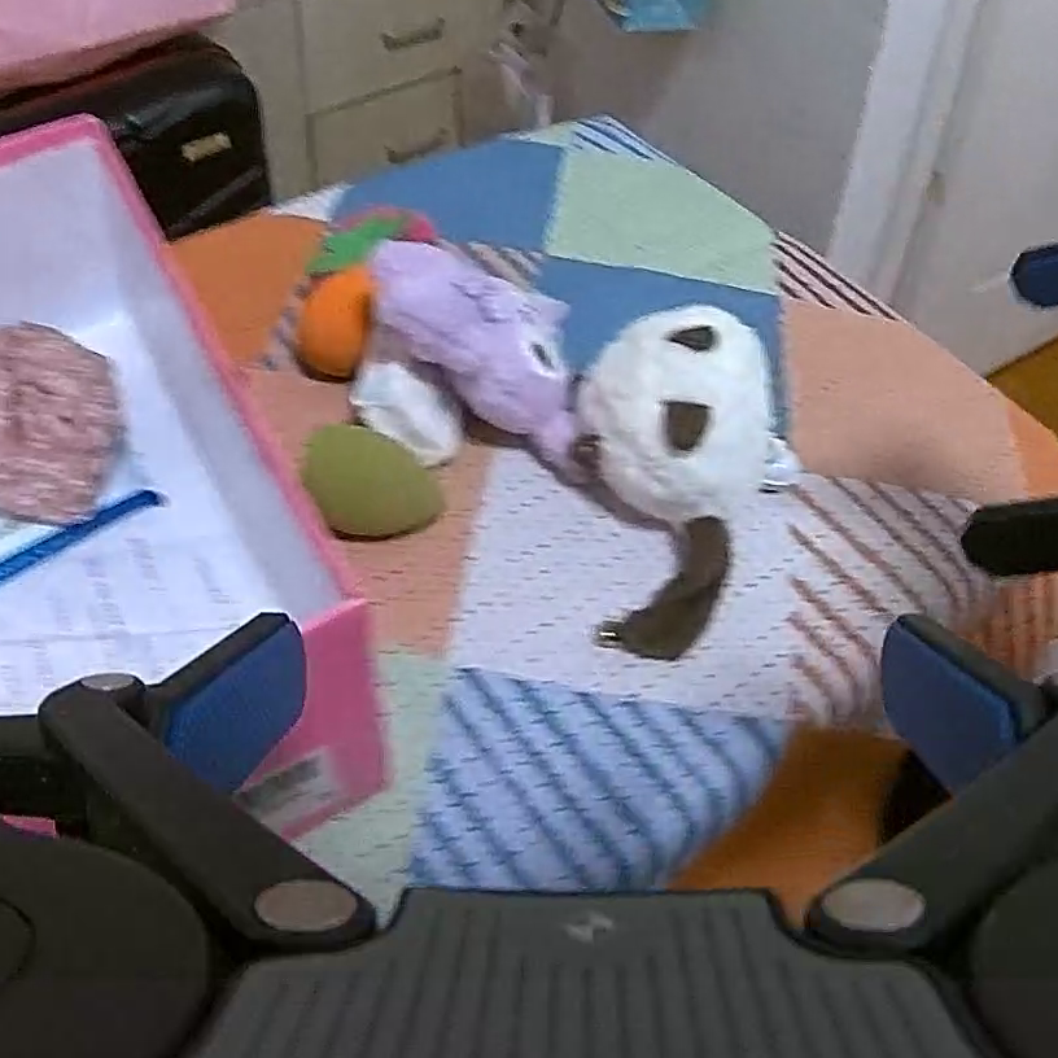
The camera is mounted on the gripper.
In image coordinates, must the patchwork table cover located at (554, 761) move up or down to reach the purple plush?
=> Up.
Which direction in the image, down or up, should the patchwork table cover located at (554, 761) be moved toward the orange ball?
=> Up.
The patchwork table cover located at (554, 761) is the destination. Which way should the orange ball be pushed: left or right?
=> Right.
